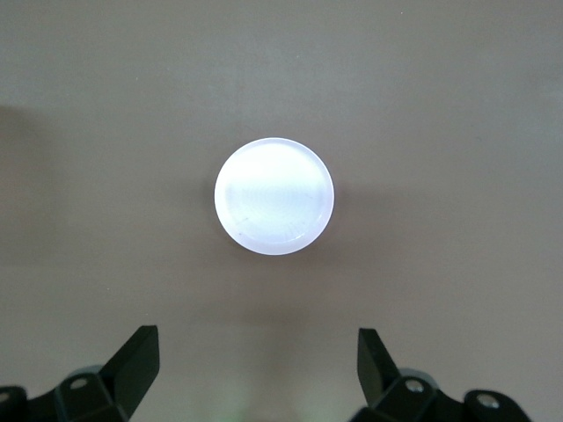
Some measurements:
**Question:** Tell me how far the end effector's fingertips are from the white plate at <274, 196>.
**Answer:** 0.389 m

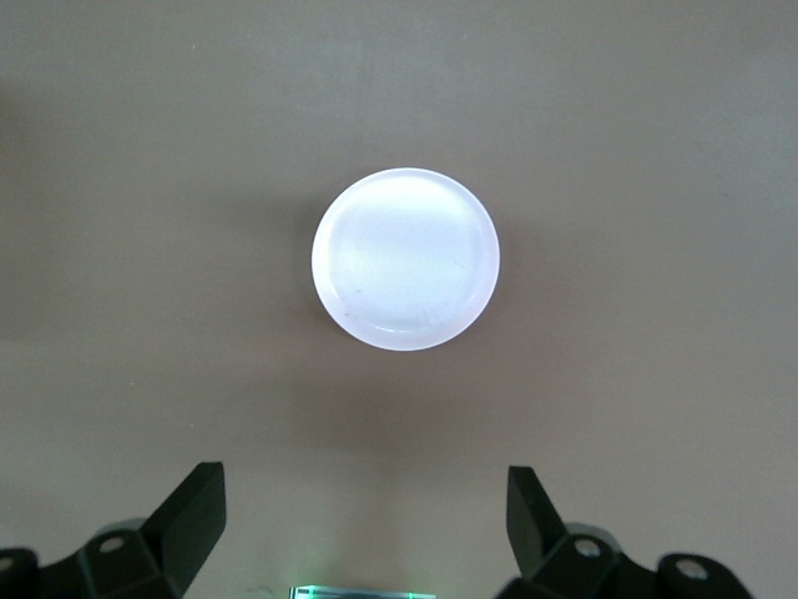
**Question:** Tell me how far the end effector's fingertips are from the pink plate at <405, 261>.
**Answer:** 0.343 m

